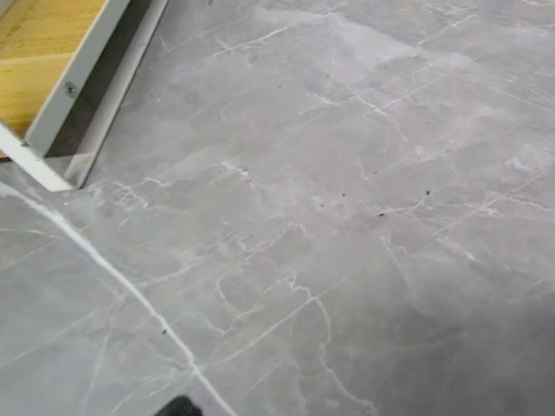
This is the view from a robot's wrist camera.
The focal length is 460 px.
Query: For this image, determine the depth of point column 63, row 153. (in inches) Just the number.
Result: 11.6
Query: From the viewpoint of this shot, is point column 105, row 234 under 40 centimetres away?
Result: Yes.
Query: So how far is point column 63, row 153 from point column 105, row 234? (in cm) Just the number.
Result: 6.5
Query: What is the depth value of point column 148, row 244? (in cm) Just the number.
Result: 24.3
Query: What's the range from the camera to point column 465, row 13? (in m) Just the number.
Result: 0.269
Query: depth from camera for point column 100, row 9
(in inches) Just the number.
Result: 11.7
